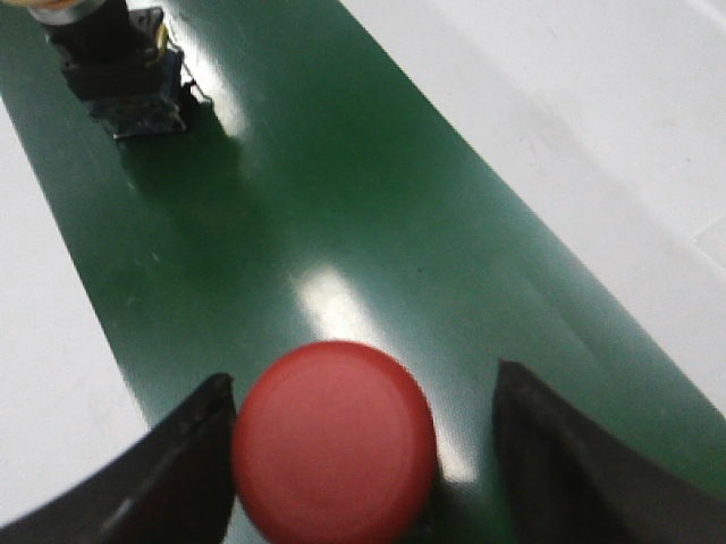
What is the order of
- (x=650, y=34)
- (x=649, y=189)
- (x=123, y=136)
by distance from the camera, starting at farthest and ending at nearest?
(x=650, y=34) → (x=649, y=189) → (x=123, y=136)

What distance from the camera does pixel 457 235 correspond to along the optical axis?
194mm

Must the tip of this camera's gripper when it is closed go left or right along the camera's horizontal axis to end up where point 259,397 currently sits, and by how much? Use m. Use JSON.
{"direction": "left", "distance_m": 0.023}

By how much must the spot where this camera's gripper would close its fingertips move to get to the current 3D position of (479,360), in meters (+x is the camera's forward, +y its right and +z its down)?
(0.059, 0.035, 0.000)

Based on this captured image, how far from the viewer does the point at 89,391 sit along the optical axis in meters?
0.263

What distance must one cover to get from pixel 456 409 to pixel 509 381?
6.8 centimetres

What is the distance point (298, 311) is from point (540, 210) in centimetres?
14.1

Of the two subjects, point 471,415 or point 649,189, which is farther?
point 649,189

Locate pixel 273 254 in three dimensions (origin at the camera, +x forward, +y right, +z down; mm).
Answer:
(200, -31, -2)

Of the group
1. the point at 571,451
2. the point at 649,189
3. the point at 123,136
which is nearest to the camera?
the point at 571,451

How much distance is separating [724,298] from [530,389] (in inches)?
7.51

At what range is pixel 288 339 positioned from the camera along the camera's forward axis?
187 millimetres

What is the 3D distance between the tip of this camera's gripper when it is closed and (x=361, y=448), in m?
0.011

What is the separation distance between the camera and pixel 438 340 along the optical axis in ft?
0.591

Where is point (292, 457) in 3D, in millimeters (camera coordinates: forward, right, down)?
(106, -13, 38)

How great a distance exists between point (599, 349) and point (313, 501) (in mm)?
109

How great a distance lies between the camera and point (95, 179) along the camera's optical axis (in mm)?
224

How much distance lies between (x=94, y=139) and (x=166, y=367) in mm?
106

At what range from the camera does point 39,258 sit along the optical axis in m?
0.296

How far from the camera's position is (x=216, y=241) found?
20.6 cm

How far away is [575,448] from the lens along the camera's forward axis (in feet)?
0.268

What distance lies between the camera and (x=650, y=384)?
0.545 ft

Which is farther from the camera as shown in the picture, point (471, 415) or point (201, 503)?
point (471, 415)

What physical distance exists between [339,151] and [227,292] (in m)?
0.068

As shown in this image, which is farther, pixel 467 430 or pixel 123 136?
pixel 123 136

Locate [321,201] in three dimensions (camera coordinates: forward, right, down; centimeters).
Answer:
(20.7, -1.4, -2.1)

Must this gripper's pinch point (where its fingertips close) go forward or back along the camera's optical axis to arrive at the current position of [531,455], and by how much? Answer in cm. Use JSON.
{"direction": "back", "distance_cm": 2.1}
